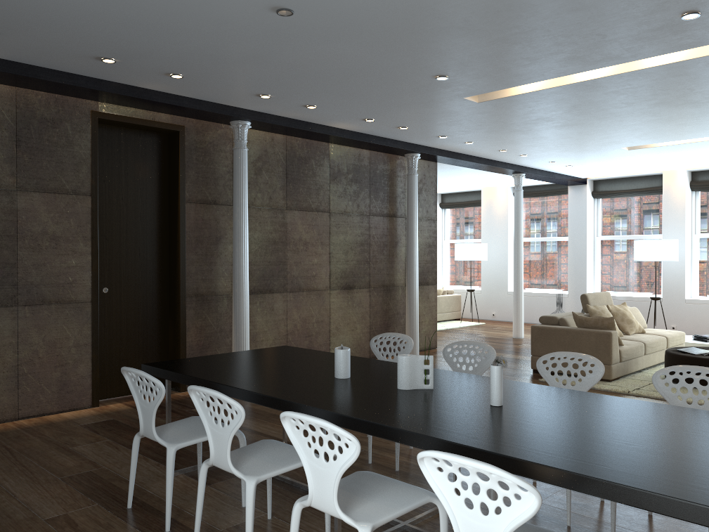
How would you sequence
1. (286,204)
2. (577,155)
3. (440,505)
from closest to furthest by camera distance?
(440,505)
(286,204)
(577,155)

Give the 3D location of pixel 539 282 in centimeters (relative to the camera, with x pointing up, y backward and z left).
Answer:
(-35, -1363, -404)

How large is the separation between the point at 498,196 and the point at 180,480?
11251 millimetres

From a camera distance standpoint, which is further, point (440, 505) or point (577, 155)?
point (577, 155)

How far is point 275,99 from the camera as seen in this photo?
621cm

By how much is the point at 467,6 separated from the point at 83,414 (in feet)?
15.3

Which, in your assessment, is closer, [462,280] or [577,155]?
[577,155]

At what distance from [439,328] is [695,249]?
4907 mm

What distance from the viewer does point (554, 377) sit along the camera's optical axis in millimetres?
3836

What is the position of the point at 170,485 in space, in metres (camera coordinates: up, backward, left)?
(-1.14, -3.24, 0.95)

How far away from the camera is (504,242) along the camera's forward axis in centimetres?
1383

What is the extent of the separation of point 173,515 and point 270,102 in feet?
13.7

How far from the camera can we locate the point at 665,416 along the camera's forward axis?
269 centimetres

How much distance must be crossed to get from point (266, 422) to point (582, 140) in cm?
576

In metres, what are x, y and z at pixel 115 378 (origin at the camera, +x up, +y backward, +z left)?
(-1.14, -6.31, 2.42)

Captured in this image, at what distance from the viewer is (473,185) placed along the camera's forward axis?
1366cm

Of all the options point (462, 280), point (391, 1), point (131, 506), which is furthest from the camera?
point (462, 280)

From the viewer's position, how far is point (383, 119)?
709 cm

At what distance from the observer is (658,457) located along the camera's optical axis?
7.01ft

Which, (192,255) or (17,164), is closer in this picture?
(17,164)

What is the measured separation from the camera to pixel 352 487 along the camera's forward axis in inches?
104

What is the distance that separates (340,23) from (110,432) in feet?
11.9

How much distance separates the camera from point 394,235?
898 centimetres
